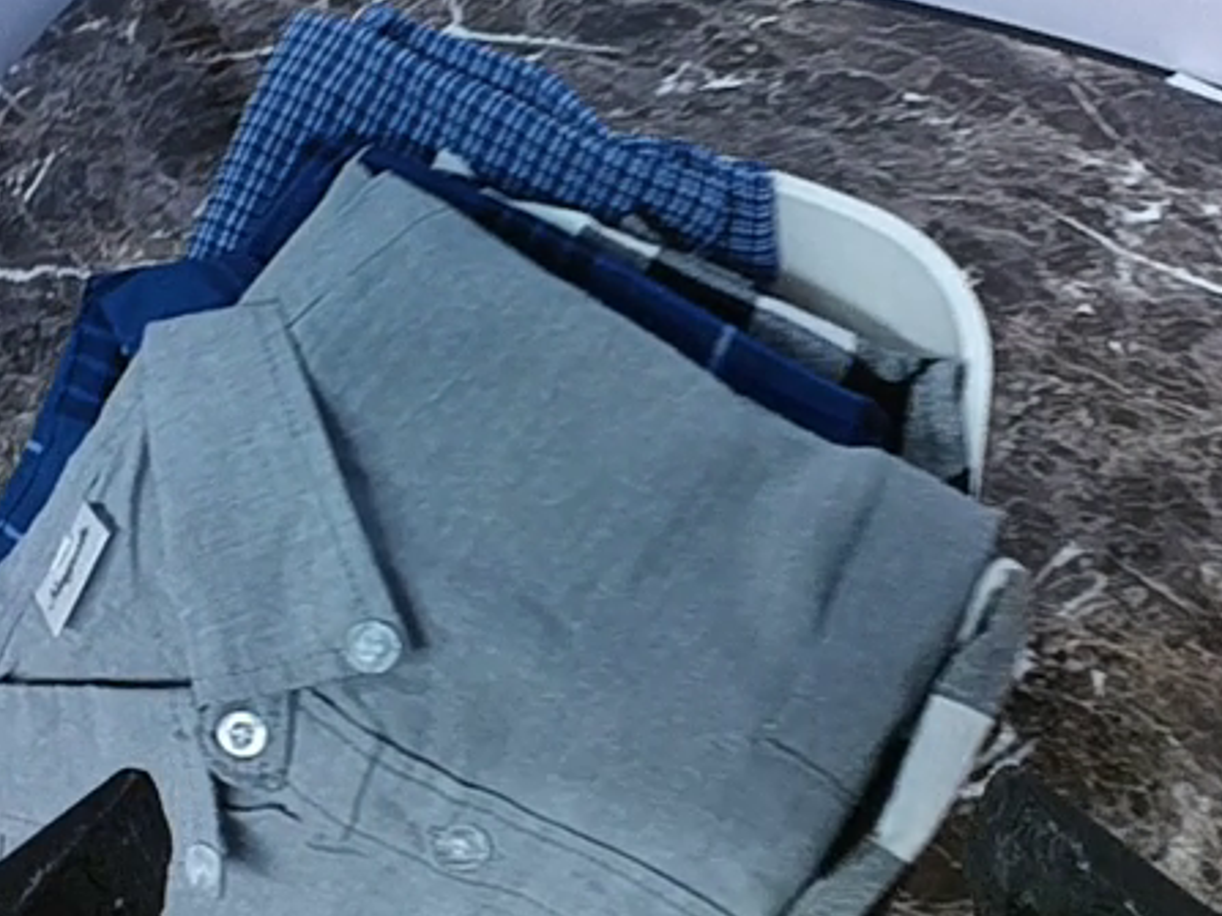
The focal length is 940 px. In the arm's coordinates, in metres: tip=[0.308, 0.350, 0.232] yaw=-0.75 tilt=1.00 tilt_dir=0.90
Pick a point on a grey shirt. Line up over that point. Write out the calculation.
Grey shirt: pixel (509, 657)
Where the gripper would land: (638, 855)
Offset right in the picture ≈ -0.027 m
Offset up in the picture ≈ 0.045 m
Picture right, in the arm's axes = (cos(yaw), sin(yaw)) = (cos(-0.75), sin(-0.75)) = (0.732, -0.682)
Picture up, in the arm's axes = (-sin(yaw), cos(yaw)) = (0.682, 0.732)
Move = offset right * picture right + offset up * picture up = -0.027 * (0.732, -0.682) + 0.045 * (0.682, 0.732) = (0.011, 0.051) m
New position = tip + move = (0.308, 0.350) + (0.011, 0.051) = (0.319, 0.401) m
Length of the move = sqrt(0.011^2 + 0.051^2) = 0.052 m
Lined up before the move (within 0.02 m)? 0.052 >= 0.02, so no
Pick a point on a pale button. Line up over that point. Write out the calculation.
Pale button: pixel (375, 643)
Where the gripper would land: (638, 855)
Offset right in the picture ≈ -0.055 m
Offset up in the picture ≈ 0.046 m
Picture right, in the arm's axes = (cos(yaw), sin(yaw)) = (cos(-0.75), sin(-0.75)) = (0.732, -0.682)
Picture up, in the arm's axes = (-sin(yaw), cos(yaw)) = (0.682, 0.732)
Move = offset right * picture right + offset up * picture up = -0.055 * (0.732, -0.682) + 0.046 * (0.682, 0.732) = (-0.009, 0.071) m
New position = tip + move = (0.308, 0.350) + (-0.009, 0.071) = (0.299, 0.421) m
Length of the move = sqrt((-0.009)^2 + 0.071^2) = 0.072 m
Lined up before the move (within 0.02 m)? 0.072 >= 0.02, so no
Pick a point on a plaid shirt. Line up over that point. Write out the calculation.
Plaid shirt: pixel (367, 77)
Where the gripper would land: (638, 855)
Offset right in the picture ≈ -0.081 m
Offset up in the picture ≈ 0.238 m
Picture right, in the arm's axes = (cos(yaw), sin(yaw)) = (cos(-0.75), sin(-0.75)) = (0.732, -0.682)
Picture up, in the arm's axes = (-sin(yaw), cos(yaw)) = (0.682, 0.732)
Move = offset right * picture right + offset up * picture up = -0.081 * (0.732, -0.682) + 0.238 * (0.682, 0.732) = (0.103, 0.229) m
New position = tip + move = (0.308, 0.350) + (0.103, 0.229) = (0.411, 0.579) m
Length of the move = sqrt(0.103^2 + 0.229^2) = 0.251 m
Lined up before the move (within 0.02 m)? 0.251 >= 0.02, so no
